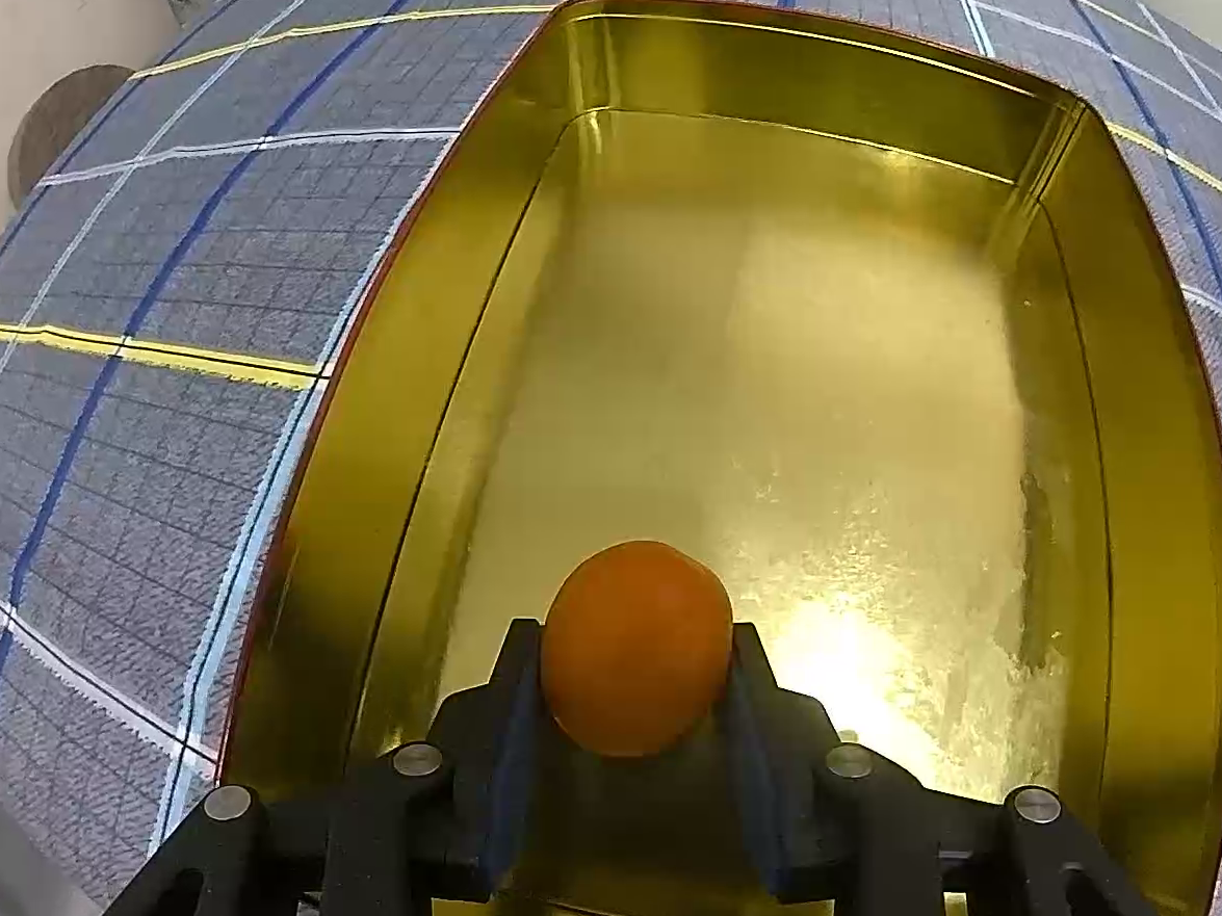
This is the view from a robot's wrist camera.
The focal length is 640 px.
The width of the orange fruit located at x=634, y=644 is 0.032 metres.
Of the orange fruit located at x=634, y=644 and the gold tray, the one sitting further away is the gold tray.
